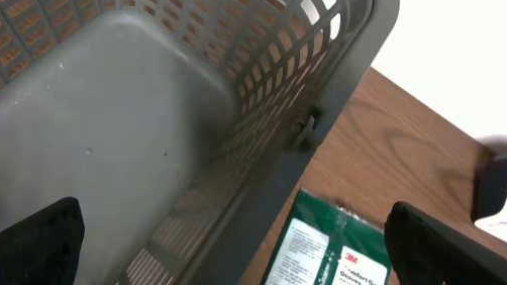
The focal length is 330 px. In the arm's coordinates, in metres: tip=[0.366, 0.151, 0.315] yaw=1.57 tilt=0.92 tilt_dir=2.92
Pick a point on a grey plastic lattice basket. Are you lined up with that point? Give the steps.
Grey plastic lattice basket: at (139, 51)
Going straight down, the gripper lands at: (156, 243)
Gap right in the image: about -0.051 m
Gap up in the image: about 0.244 m
Image right, in the arm's axes = (cos(yaw), sin(yaw)) = (cos(1.57), sin(1.57)) = (0.001, 1.000)
Image up, in the arm's axes = (-sin(yaw), cos(yaw)) = (-1.000, 0.001)
Move = gap right * image right + gap up * image up = -0.051 * (0.001, 1.000) + 0.244 * (-1.000, 0.001) = (-0.244, -0.051) m
New position = tip + move = (0.366, 0.151) + (-0.244, -0.051) = (0.122, 0.100) m
Distance to move = sqrt((-0.244)^2 + (-0.051)^2) = 0.249 m
Lined up (within 0.02 m)? 0.249 >= 0.02, so no
